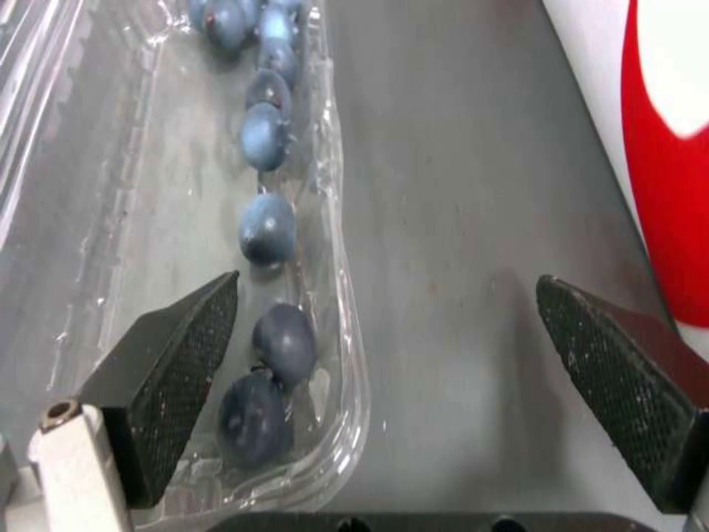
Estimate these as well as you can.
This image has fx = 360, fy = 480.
line length the takeout container seen at (221, 244) to point (650, 125) = 16.4 cm
lens-to-takeout container seen at (221, 244) distance = 14.6 cm
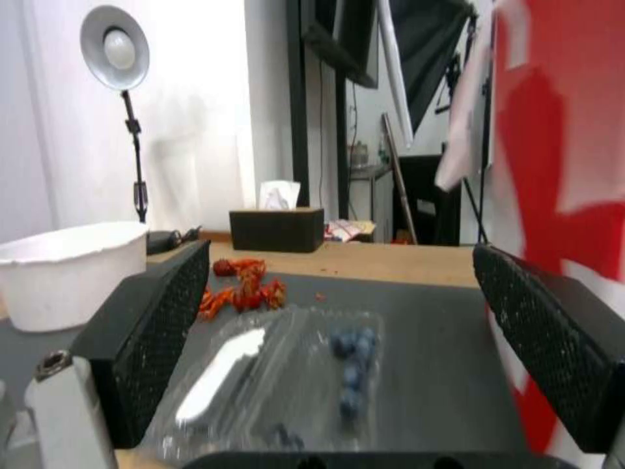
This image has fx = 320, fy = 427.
line length the bag seen at (559, 162) to the container seen at (293, 371) = 28.4 cm
lens-to-container seen at (293, 371) distance = 35.9 cm
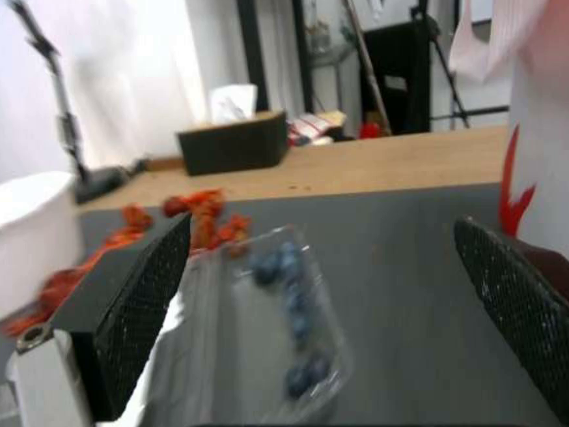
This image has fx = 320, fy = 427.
line length point (208, 8) to point (229, 107) = 24.5 cm
lens-to-point (360, 390) distance = 22.9 cm
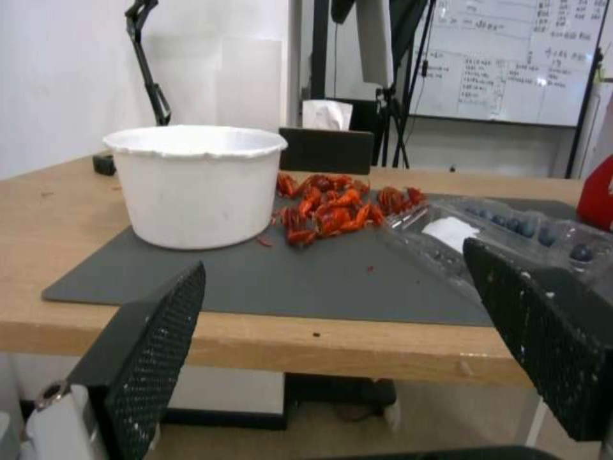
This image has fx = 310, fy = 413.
line length point (143, 187) to point (411, 131) = 278.7 cm
lens-to-point (427, 117) distance = 254.4 cm
